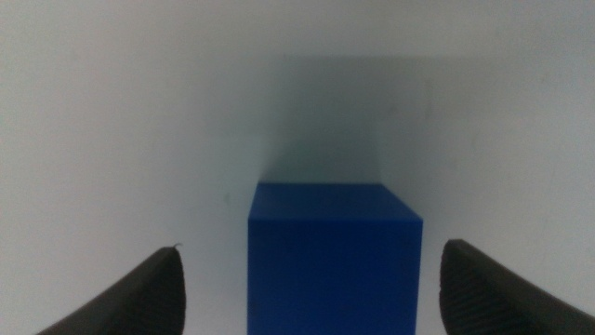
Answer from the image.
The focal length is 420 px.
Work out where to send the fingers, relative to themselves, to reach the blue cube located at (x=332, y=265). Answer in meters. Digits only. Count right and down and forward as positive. [0.006, -0.001, 0.004]
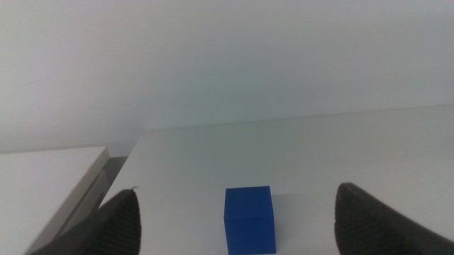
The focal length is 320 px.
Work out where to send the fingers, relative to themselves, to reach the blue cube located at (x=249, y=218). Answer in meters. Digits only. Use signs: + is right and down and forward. [0.018, 0.120, 0.157]
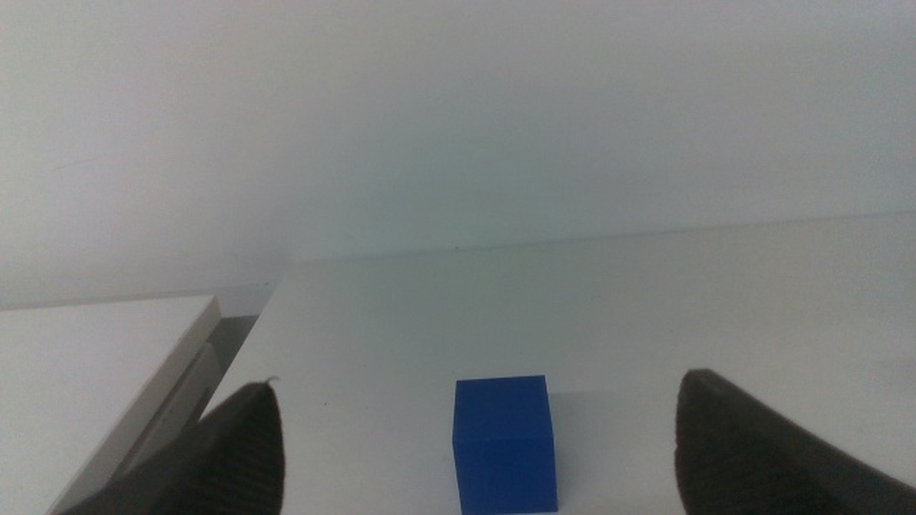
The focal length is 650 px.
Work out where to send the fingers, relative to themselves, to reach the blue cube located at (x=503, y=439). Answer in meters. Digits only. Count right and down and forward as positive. [0.018, 0.119, 0.157]
